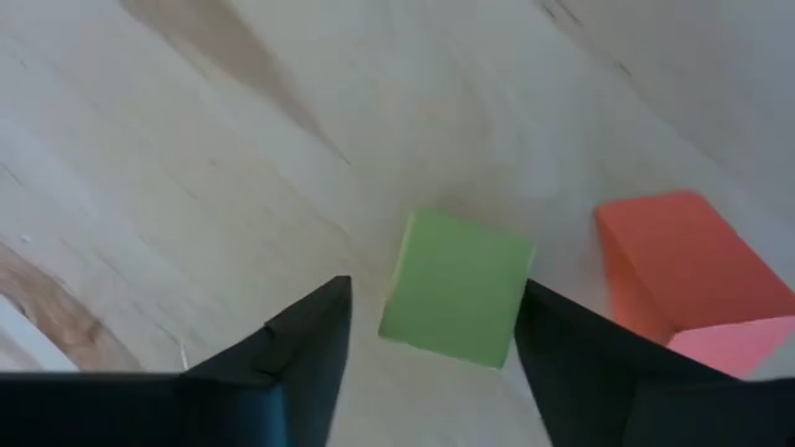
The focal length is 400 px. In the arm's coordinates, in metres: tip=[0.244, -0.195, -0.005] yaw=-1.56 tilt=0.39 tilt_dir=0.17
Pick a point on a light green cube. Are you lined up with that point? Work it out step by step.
Light green cube: pixel (456, 288)
Spot straight below the gripper: (437, 297)
Offset right in the picture ≈ 0.004 m
Offset up in the picture ≈ 0.004 m
Picture right, in the arm's axes = (cos(yaw), sin(yaw)) = (cos(-1.56), sin(-1.56)) = (0.011, -1.000)
Picture up, in the arm's axes = (-sin(yaw), cos(yaw)) = (1.000, 0.011)
Move = offset right * picture right + offset up * picture up = 0.004 * (0.011, -1.000) + 0.004 * (1.000, 0.011) = (0.004, -0.004) m
New position = tip + move = (0.244, -0.195) + (0.004, -0.004) = (0.248, -0.199) m
Length of the move = sqrt(0.004^2 + (-0.004)^2) = 0.006 m
Lined up (within 0.02 m)? 0.006 < 0.02, so yes
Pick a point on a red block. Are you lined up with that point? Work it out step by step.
Red block: pixel (690, 268)
Spot straight below the gripper: (437, 297)
Offset right in the picture ≈ 0.062 m
Offset up in the picture ≈ 0.007 m
Picture right, in the arm's axes = (cos(yaw), sin(yaw)) = (cos(-1.56), sin(-1.56)) = (0.011, -1.000)
Picture up, in the arm's axes = (-sin(yaw), cos(yaw)) = (1.000, 0.011)
Move = offset right * picture right + offset up * picture up = 0.062 * (0.011, -1.000) + 0.007 * (1.000, 0.011) = (0.008, -0.062) m
New position = tip + move = (0.244, -0.195) + (0.008, -0.062) = (0.252, -0.257) m
Length of the move = sqrt(0.008^2 + (-0.062)^2) = 0.063 m
Lined up (within 0.02 m)? 0.063 >= 0.02, so no
